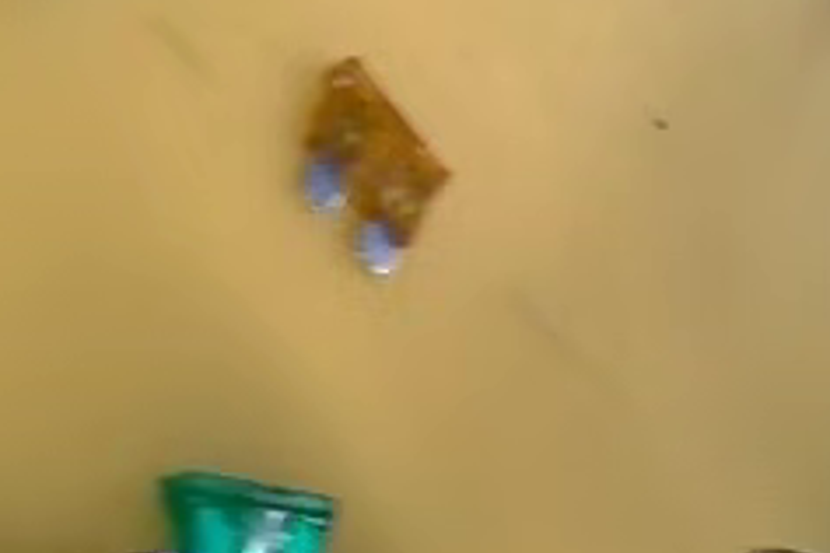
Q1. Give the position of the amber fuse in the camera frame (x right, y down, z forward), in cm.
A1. [0.5, -3.5, 15.3]

